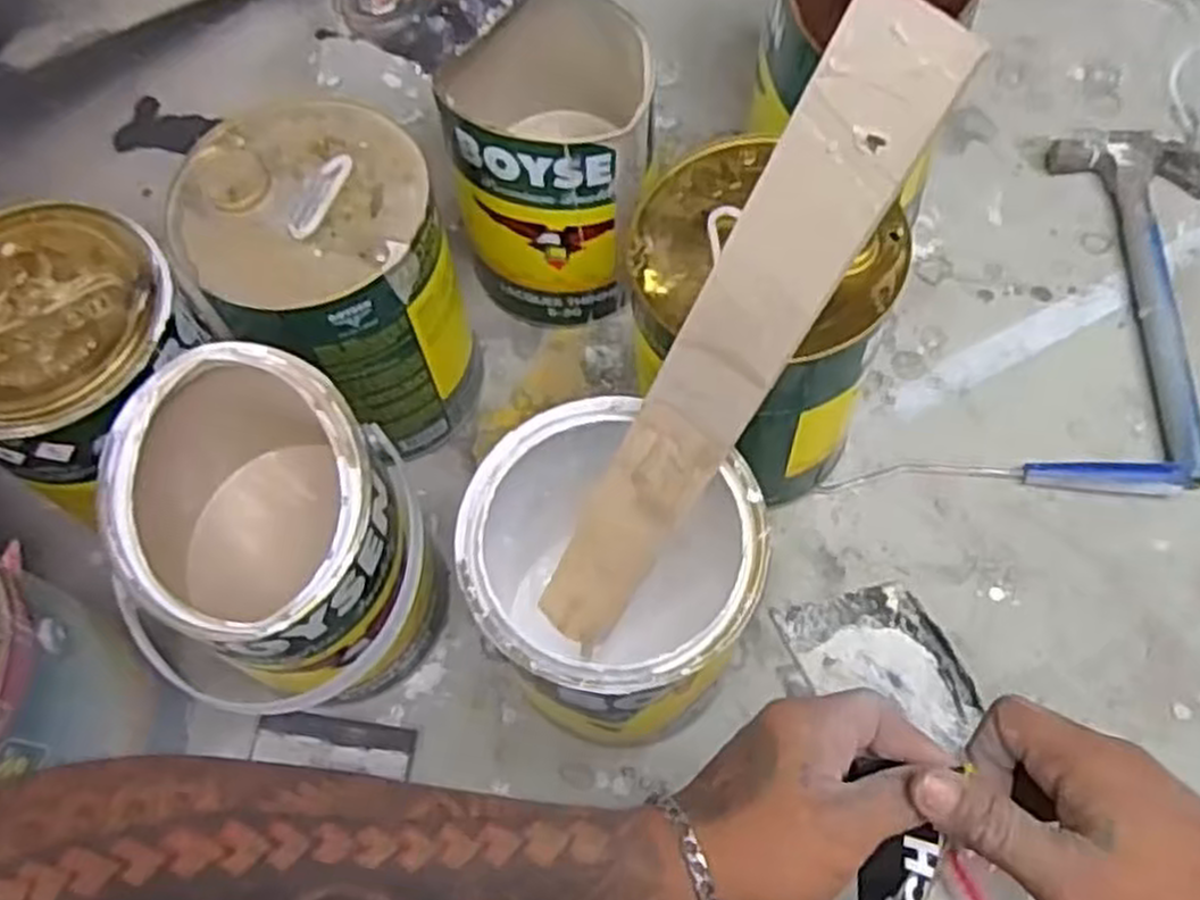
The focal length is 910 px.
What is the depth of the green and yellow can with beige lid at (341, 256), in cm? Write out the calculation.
Endpoints: (361, 105), (361, 422)
Real size ≈ 23.1 cm
Apparent size = 422 − 105 = 317 px
Distance = focal length × real size ÷ apparent size = 910 × 23.1 ÷ 317 = 66.3 cm
